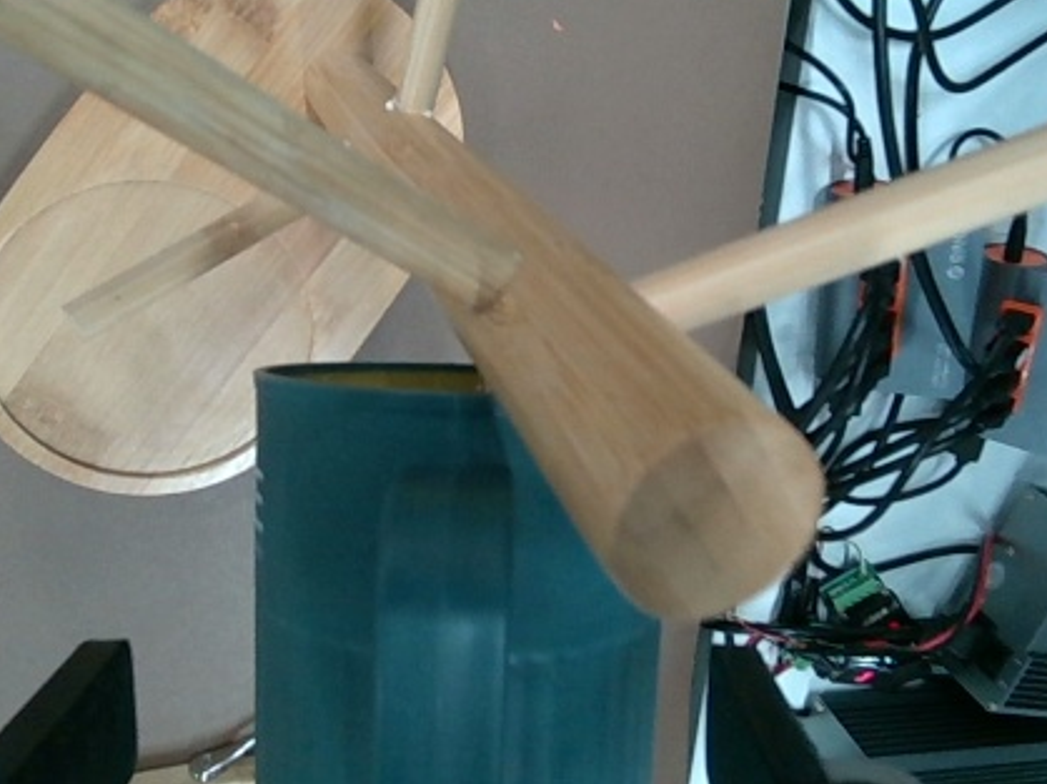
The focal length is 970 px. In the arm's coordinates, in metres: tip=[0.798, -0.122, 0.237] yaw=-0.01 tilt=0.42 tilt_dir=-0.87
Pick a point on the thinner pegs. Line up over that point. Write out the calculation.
Thinner pegs: pixel (224, 98)
Going straight down, the gripper lands at: (420, 701)
Gap right in the image ≈ -0.021 m
Gap up in the image ≈ 0.104 m
Image right, in the arm's axes = (cos(yaw), sin(yaw)) = (cos(-0.01), sin(-0.01)) = (1.000, -0.010)
Image up, in the arm's axes = (-sin(yaw), cos(yaw)) = (0.010, 1.000)
Move = gap right × image right + gap up × image up = -0.021 × (1.000, -0.010) + 0.104 × (0.010, 1.000) = (-0.020, 0.104) m
New position = tip + move = (0.798, -0.122) + (-0.020, 0.104) = (0.778, -0.018) m
Length of the move = √((-0.020)² + 0.104²) = 0.106 m
Lined up to begin with (within 0.02 m)? 0.106 ≥ 0.02, so no
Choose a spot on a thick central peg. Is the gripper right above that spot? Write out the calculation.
Thick central peg: pixel (599, 361)
Going straight down, the gripper lands at: (420, 701)
Gap right in the image ≈ 0.016 m
Gap up in the image ≈ 0.075 m
Image right, in the arm's axes = (cos(yaw), sin(yaw)) = (cos(-0.01), sin(-0.01)) = (1.000, -0.010)
Image up, in the arm's axes = (-sin(yaw), cos(yaw)) = (0.010, 1.000)
Move = gap right × image right + gap up × image up = 0.016 × (1.000, -0.010) + 0.075 × (0.010, 1.000) = (0.017, 0.075) m
New position = tip + move = (0.798, -0.122) + (0.017, 0.075) = (0.815, -0.047) m
Length of the move = √(0.017² + 0.075²) = 0.077 m
Lined up (within 0.02 m)? 0.077 ≥ 0.02, so no
